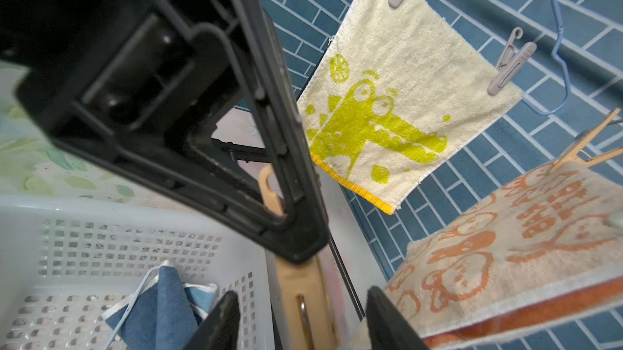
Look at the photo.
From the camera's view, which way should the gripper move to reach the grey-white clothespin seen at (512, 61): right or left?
Right

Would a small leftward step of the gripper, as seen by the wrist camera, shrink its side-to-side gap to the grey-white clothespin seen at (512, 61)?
No

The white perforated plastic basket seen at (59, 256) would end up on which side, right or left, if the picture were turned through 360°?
Left

